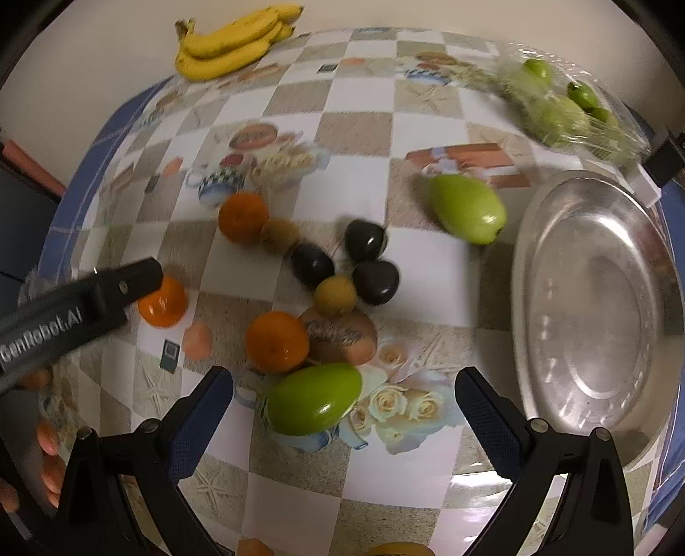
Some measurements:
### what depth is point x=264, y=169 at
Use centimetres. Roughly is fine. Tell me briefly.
Looks like 21 centimetres.

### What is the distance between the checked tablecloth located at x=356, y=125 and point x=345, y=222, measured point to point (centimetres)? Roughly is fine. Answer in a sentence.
I get 10 centimetres.

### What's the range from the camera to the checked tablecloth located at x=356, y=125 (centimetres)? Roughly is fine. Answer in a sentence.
I'd say 21 centimetres.

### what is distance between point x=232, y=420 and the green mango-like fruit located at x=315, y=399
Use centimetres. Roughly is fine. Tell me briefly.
Looks like 8 centimetres.

